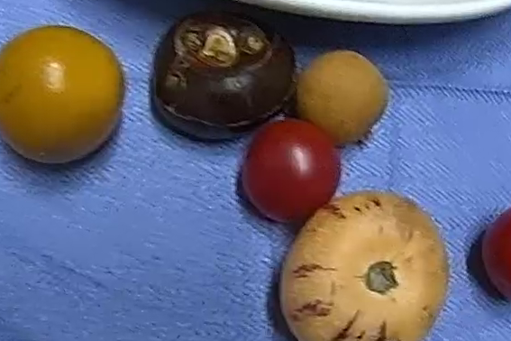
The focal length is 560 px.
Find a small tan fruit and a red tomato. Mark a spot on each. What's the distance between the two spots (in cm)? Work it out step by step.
Small tan fruit: pixel (342, 96), depth ≈ 14.7 cm
Red tomato: pixel (290, 169), depth ≈ 14.3 cm
Gap across the image ≈ 2.6 cm
Depth gap = 14.7 - 14.3 = 0.4 cm
Total distance = √(gap across the image² + depth gap²) = √(2.6² + 0.4²) = 2.6 cm
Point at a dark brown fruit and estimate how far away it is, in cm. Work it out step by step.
Location: (223, 74)
Opposite edges: (154, 72), (295, 85)
Apparent size = √((295 - 154)² + (85 - 72)²) = 142 px
True size ≈ 3.9 cm
Depth = focal length · true size / apparent size = 560 · 3.9 / 142 = 15.4 cm
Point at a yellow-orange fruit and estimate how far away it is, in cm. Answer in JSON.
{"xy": [55, 93], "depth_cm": 13.0}
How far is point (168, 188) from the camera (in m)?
0.160
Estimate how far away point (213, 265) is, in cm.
15.6
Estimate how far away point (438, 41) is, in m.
0.183
